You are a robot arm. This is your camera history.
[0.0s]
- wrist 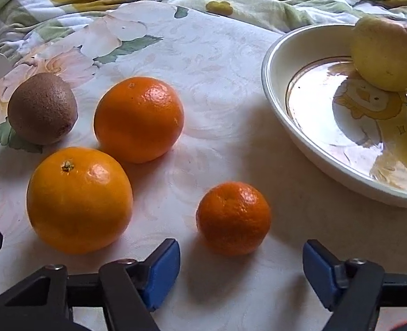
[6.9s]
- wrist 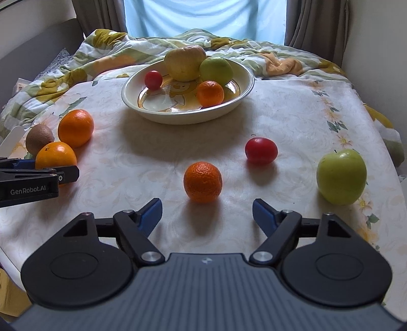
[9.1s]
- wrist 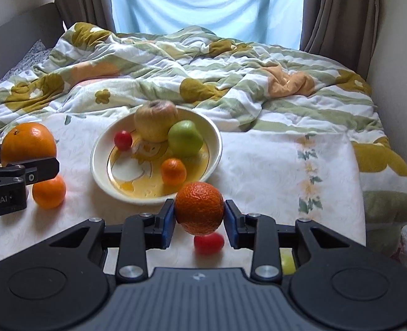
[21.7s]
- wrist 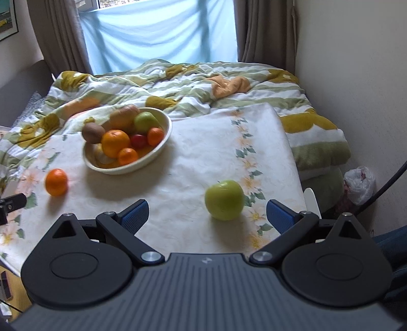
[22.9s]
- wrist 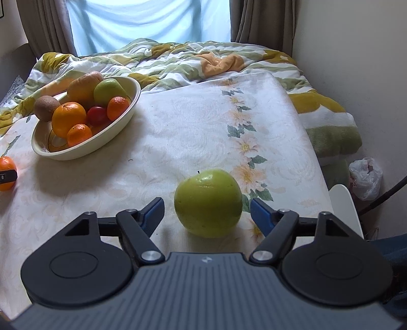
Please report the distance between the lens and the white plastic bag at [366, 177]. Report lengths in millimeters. Depth: 455 millimeters.
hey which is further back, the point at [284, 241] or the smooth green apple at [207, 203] The smooth green apple at [207, 203] is the farther one.
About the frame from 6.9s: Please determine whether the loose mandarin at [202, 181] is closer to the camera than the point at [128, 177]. Yes.
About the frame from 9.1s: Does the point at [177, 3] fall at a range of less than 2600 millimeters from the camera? Yes.
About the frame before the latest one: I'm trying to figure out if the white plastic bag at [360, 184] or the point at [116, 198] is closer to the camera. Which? The point at [116, 198] is nearer the lens.
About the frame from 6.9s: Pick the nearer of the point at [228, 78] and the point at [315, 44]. The point at [228, 78].
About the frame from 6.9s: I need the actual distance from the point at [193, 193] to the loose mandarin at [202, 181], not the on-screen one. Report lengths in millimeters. 13 millimeters or so.
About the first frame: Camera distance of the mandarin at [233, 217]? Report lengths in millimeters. The camera is 149 millimeters from the mandarin at [233, 217].
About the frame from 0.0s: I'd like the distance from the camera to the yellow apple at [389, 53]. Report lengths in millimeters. 203 millimeters from the camera.
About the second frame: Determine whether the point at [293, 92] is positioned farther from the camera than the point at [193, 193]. Yes.
